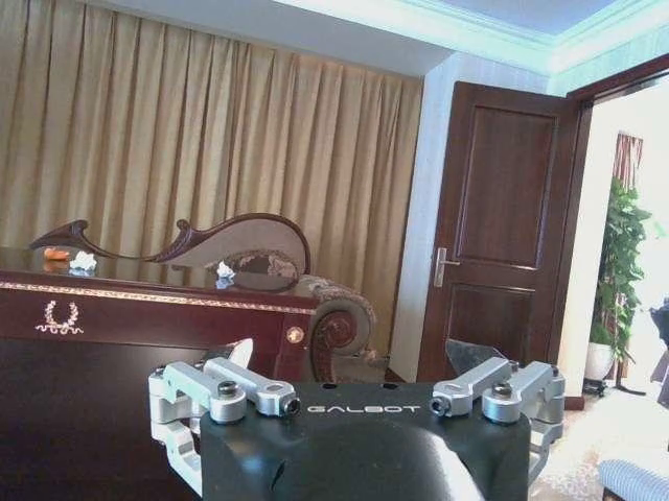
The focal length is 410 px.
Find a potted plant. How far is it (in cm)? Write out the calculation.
Position in the image: (617, 302)
Edge pixels: (608, 370), (629, 190)
Apparent size = sqrt((629 - 608)^2 + (370 - 190)^2) = 181 px
Physical size ≈ 140.9 cm
Distance = focal length * physical size / apparent size = 410 * 140.9 / 181 = 319.2 cm
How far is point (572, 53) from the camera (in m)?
2.606
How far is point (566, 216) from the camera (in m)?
2.504
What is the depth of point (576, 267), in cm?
271.9
